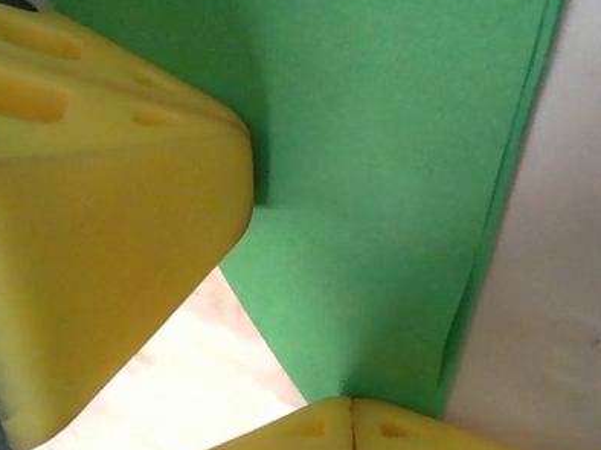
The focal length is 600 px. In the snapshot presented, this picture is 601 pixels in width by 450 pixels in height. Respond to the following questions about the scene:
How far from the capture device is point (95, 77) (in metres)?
0.074

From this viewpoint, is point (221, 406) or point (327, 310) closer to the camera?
point (327, 310)

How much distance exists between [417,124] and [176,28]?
0.117 ft

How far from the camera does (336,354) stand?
0.295 feet

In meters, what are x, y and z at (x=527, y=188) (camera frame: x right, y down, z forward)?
(0.025, -0.004, 0.064)

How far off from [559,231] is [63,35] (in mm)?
68

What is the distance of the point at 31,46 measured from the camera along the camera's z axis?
0.264ft

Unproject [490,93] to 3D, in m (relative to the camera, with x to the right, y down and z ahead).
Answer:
(0.020, -0.014, 0.061)

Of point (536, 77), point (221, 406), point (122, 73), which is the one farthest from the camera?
point (221, 406)

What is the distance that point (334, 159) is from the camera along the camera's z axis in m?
0.075

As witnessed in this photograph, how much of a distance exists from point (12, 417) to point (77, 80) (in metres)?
0.036

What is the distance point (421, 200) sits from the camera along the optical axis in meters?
0.071

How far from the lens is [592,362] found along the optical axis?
0.068 meters

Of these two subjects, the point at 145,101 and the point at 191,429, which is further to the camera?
the point at 191,429

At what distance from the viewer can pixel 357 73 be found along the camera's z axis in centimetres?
6.9

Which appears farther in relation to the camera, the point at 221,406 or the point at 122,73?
the point at 221,406

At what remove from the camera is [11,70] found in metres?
0.064

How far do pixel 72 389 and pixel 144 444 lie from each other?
0.079 m

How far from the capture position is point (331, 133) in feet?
0.243

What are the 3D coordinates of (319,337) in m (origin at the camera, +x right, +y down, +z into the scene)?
(0.003, 0.017, 0.091)

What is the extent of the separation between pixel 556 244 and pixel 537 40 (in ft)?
0.074

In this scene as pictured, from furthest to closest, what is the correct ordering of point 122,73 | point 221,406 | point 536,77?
1. point 221,406
2. point 122,73
3. point 536,77
